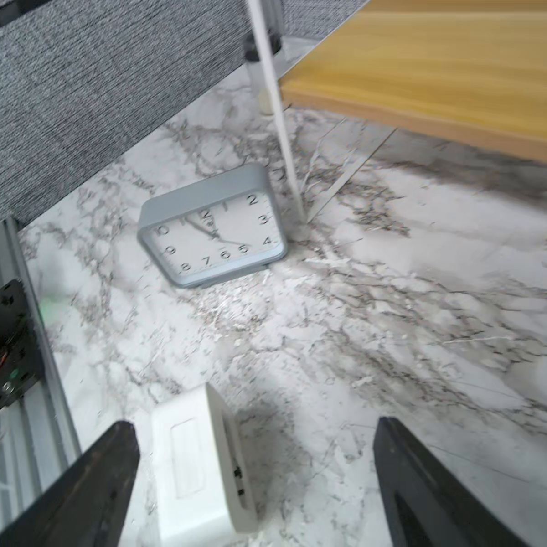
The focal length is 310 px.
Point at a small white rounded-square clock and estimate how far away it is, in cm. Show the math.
Location: (209, 229)
Endpoints: (149, 253), (277, 208)
Span in the image = √((277 - 149)² + (253 - 208)²) = 136 px
True span ≈ 14.9 cm
Distance from the camera = focal length · true span / span in the image = 310 · 14.9 / 136 = 34.0 cm
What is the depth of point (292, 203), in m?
0.425
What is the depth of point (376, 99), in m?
0.219
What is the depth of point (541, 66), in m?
0.193
